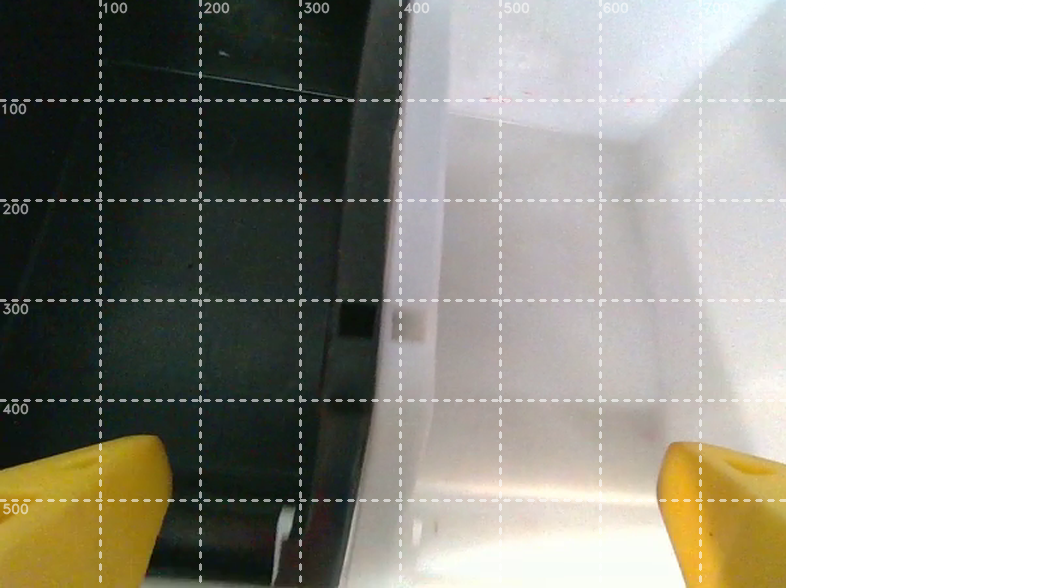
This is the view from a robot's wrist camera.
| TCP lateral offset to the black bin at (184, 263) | left: 7.8 centimeters |
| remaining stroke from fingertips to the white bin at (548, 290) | 10.1 centimeters |
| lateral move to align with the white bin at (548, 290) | right: 5.0 centimeters |
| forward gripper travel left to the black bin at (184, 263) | 8.9 centimeters |
